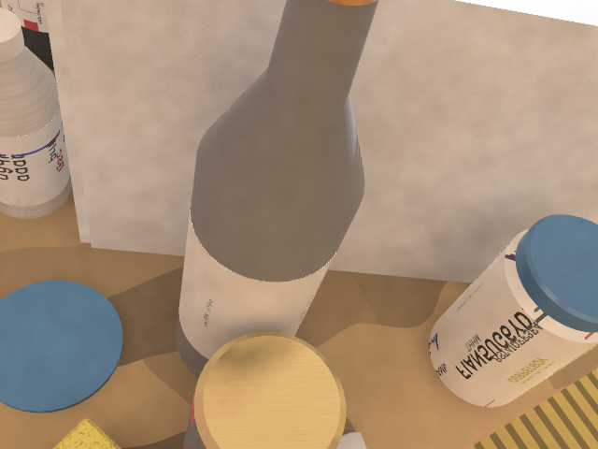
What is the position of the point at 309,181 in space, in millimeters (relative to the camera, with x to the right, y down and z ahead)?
(4, -16, 240)

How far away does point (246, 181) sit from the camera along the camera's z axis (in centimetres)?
24.3

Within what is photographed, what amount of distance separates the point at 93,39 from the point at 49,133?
123mm

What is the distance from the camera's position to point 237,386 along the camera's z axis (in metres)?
0.294

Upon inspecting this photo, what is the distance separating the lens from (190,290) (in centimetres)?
33.1

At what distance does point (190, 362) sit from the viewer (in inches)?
15.56

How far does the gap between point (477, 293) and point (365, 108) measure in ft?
0.457

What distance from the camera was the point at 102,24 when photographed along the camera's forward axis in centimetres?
28.1

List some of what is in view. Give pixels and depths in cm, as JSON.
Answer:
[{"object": "jar", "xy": [522, 314], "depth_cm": 34.2}]

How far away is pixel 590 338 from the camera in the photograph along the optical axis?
337mm

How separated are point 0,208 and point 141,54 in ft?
0.679

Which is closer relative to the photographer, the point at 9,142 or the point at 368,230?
the point at 9,142

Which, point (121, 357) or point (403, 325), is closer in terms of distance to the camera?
point (121, 357)

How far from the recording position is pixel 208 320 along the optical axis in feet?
1.089

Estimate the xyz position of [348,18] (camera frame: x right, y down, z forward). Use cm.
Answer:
(1.5, -6.4, 19.2)

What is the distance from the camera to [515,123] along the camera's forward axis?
33.9 centimetres

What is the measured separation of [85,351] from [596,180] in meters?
0.338

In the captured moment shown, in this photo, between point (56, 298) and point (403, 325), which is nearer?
point (56, 298)
